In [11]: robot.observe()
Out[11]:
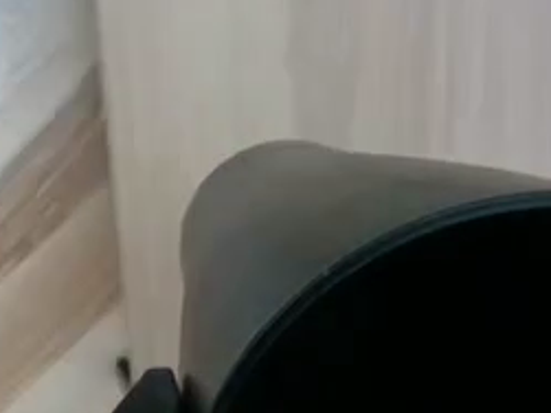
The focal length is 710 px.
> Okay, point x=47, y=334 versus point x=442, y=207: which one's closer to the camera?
point x=442, y=207
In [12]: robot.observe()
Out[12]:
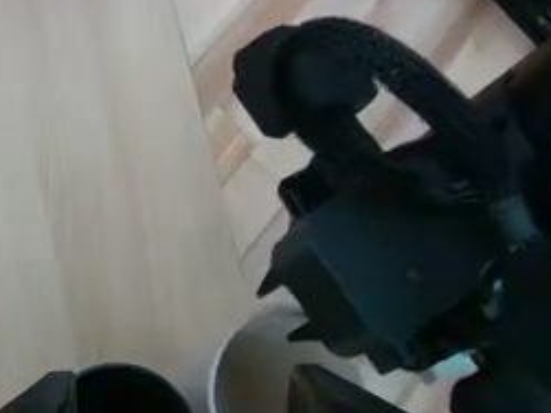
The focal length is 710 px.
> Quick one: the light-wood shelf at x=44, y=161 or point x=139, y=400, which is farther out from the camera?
the light-wood shelf at x=44, y=161
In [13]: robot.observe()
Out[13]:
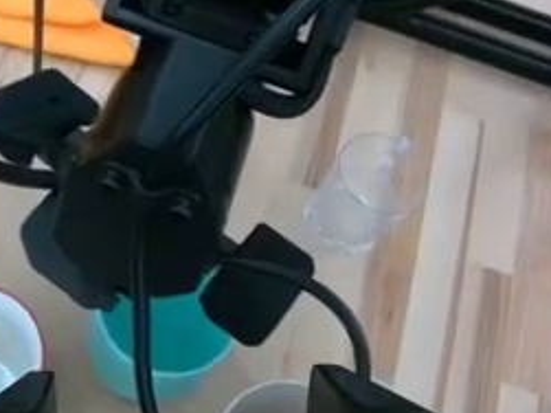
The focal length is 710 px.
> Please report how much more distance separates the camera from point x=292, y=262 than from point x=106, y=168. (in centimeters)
12.7cm
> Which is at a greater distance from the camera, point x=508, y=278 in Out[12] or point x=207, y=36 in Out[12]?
point x=207, y=36 in Out[12]
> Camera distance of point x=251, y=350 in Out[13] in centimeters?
56.5cm
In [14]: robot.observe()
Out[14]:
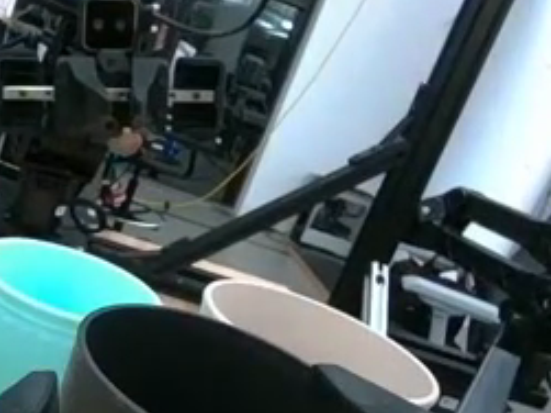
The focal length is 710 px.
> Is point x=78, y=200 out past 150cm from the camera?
nope
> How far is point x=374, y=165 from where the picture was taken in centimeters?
80.5cm
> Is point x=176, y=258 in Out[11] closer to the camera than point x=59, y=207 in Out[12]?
yep
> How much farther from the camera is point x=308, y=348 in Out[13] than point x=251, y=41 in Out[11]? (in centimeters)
30.5cm
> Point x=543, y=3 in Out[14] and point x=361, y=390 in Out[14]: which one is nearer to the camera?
point x=361, y=390 in Out[14]
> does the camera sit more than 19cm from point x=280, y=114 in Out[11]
yep
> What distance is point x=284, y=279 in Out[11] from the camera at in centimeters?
9.0cm
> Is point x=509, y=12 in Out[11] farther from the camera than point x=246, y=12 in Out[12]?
nope
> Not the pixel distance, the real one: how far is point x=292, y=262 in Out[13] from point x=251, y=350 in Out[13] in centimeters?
22.5cm
